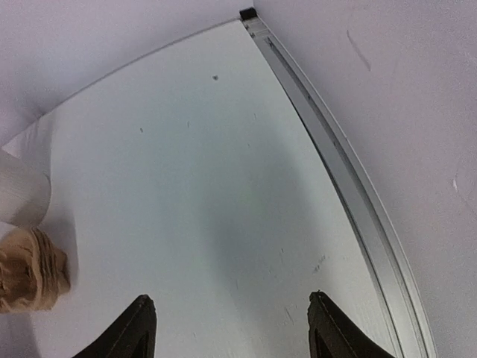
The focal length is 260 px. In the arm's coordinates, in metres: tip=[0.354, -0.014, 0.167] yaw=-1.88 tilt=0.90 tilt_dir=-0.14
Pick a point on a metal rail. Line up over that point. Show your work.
Metal rail: pixel (339, 160)
Spot straight below the gripper: (266, 295)
Gap right in the picture ≈ 0.094 m
Gap up in the picture ≈ 0.145 m
Picture right, in the arm's axes = (cos(yaw), sin(yaw)) = (cos(-1.88), sin(-1.88)) = (-0.304, -0.953)
Picture up, in the arm's axes = (-sin(yaw), cos(yaw)) = (0.953, -0.304)
Move = gap right · picture right + gap up · picture up = 0.094 · (-0.304, -0.953) + 0.145 · (0.953, -0.304) = (0.110, -0.134) m
Goal = tip + move = (0.354, -0.014) + (0.110, -0.134) = (0.464, -0.148) m
Length of the move = √(0.110² + (-0.134)²) = 0.173 m
Lined up to begin with (within 0.02 m)? 0.173 ≥ 0.02, so no
